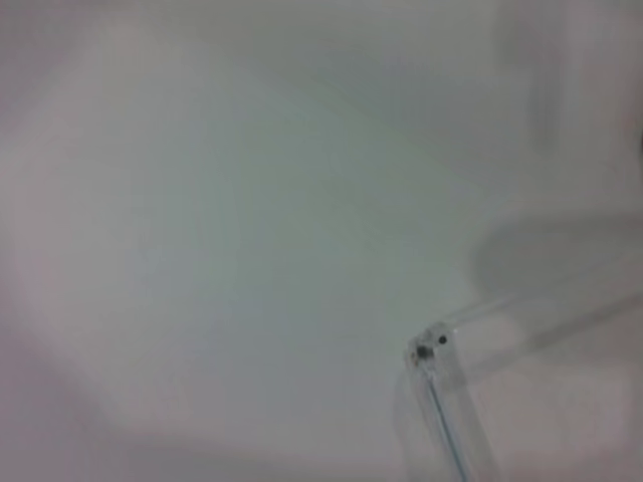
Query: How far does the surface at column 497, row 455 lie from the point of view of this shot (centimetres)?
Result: 20.9
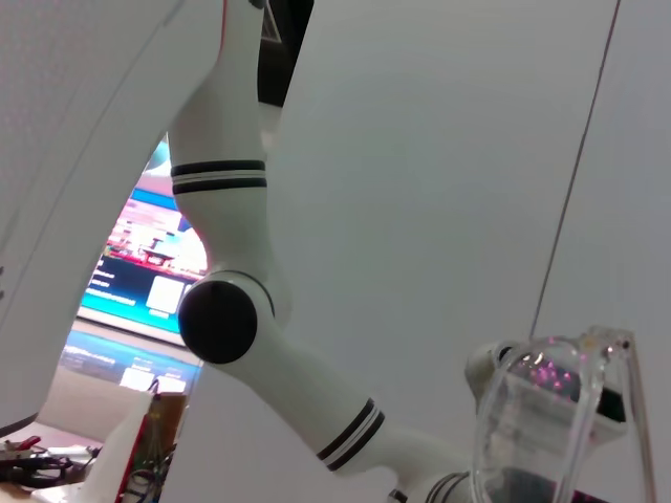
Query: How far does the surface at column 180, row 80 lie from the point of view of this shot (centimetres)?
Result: 33.4
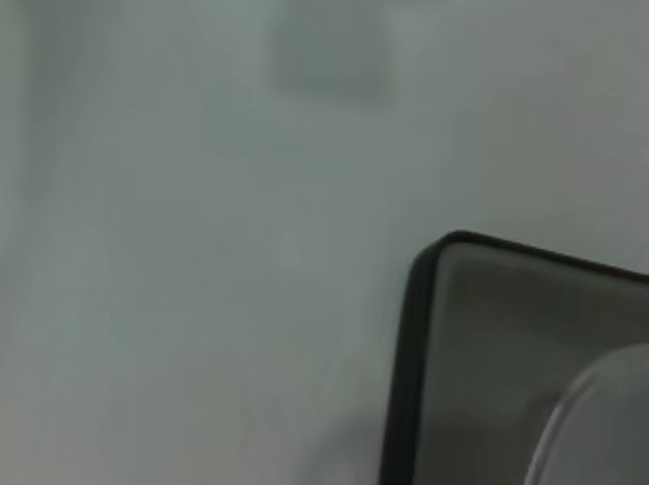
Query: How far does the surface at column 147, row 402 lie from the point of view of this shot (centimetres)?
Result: 25.5
